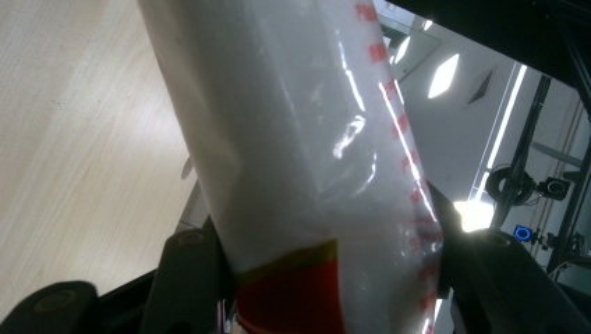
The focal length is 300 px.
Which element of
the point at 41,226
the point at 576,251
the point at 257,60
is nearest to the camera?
the point at 257,60

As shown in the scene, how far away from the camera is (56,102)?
20.7 cm

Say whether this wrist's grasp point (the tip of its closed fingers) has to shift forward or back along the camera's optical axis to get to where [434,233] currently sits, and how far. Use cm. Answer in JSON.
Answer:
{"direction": "back", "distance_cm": 3.9}

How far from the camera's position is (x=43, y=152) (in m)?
0.211

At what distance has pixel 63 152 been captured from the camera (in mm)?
227

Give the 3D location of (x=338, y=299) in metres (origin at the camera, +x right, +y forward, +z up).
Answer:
(0.010, 0.067, -0.029)

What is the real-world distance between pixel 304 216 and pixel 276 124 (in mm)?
20

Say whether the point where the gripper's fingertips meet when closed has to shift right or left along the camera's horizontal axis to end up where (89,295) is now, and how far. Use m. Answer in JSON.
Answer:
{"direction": "left", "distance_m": 0.049}

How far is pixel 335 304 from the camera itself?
0.067 meters

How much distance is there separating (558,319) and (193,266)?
0.223 ft

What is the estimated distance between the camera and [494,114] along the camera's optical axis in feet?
8.756

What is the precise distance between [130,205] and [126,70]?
15.5 cm

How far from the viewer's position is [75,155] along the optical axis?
0.784 ft

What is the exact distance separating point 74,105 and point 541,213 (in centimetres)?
226.5

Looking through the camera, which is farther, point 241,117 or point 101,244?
point 101,244

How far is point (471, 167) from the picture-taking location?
2.663m

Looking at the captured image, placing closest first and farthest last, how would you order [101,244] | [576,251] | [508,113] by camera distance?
[101,244] → [576,251] → [508,113]

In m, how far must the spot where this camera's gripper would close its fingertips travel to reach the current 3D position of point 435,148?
3.251

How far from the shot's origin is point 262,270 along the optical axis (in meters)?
0.069

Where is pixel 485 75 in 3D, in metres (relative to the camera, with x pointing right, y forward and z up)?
(1.817, 2.862, 0.869)

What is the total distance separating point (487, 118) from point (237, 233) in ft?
10.496

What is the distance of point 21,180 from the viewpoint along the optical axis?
0.202 meters

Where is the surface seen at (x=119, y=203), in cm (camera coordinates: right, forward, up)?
(-18.6, 31.9, -3.9)

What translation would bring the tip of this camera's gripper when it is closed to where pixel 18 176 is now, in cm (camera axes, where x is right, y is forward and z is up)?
(-19.2, 8.7, 0.1)

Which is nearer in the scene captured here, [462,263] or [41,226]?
[462,263]

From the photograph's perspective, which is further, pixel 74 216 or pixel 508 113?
pixel 508 113

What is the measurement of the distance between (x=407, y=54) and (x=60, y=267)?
12.898 ft
